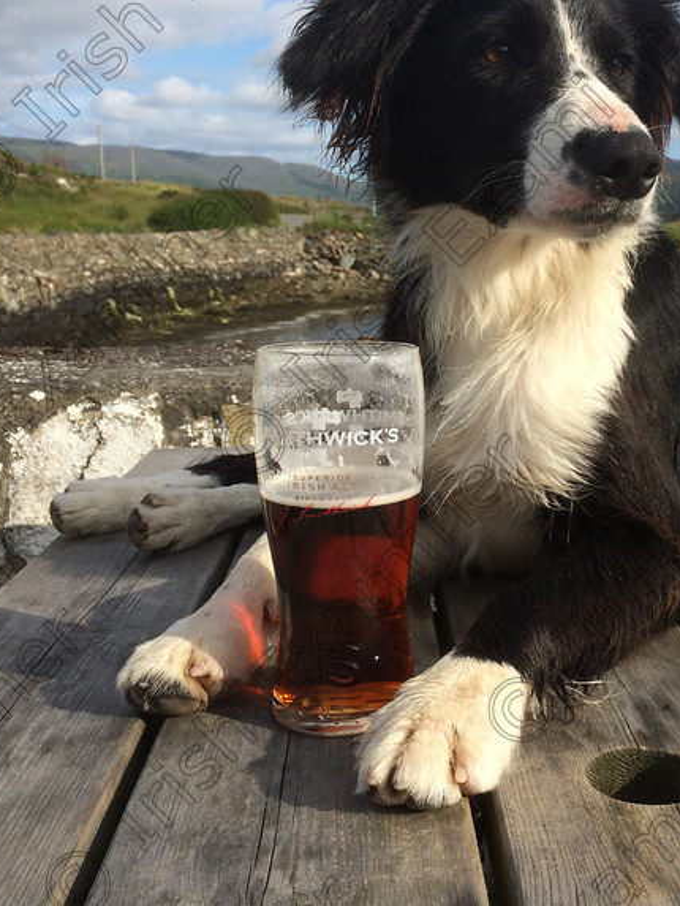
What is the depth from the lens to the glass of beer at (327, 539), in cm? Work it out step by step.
Edges: (337, 343), (337, 737)
Real size across the line of sight ≈ 16.3 cm
Size in the image = 737 - 343 = 394 px
Focal length ≈ 1070 px
Depth = focal length × real size / size in the image = 1070 × 16.3 / 394 = 44.3 cm
